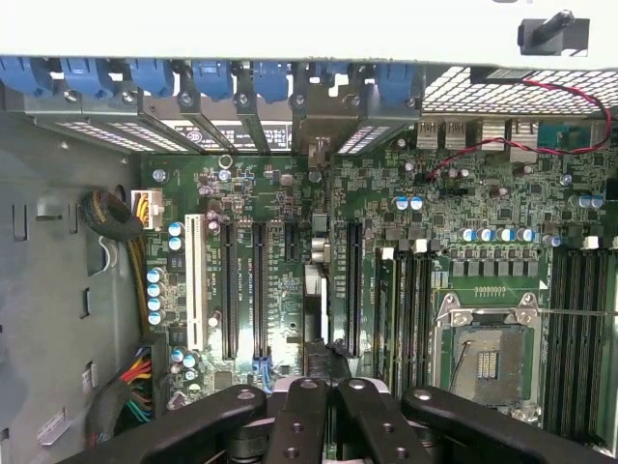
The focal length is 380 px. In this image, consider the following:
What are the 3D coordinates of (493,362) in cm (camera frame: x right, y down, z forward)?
(12.9, 8.7, 26.2)

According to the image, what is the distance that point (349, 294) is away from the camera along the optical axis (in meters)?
0.252

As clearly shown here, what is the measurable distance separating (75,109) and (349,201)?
0.528 feet

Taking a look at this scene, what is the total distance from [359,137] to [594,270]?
201 mm

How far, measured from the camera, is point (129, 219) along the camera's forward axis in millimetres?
202

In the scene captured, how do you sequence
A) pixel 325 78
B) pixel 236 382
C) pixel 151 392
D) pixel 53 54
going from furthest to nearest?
pixel 236 382
pixel 151 392
pixel 325 78
pixel 53 54

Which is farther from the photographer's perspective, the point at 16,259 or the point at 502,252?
the point at 502,252

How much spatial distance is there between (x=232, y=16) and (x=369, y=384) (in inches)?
4.17

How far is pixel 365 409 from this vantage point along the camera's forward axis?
0.093m

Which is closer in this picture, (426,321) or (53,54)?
(53,54)

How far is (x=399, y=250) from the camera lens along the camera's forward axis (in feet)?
0.773

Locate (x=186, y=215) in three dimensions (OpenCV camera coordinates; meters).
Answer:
(-0.075, -0.013, 0.236)

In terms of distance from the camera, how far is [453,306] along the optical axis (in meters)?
0.258

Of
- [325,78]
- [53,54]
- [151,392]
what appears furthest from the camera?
[151,392]

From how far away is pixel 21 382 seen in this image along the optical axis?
0.144m

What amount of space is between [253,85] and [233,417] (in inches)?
3.95

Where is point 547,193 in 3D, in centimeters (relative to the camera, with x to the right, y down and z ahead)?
(16.2, -2.9, 25.5)

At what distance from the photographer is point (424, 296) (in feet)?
0.835

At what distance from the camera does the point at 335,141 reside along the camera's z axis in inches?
7.50

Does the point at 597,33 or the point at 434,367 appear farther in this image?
the point at 434,367

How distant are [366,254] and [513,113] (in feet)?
0.388

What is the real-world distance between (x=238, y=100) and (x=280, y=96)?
0.055 ft

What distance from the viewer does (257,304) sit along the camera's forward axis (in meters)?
0.251
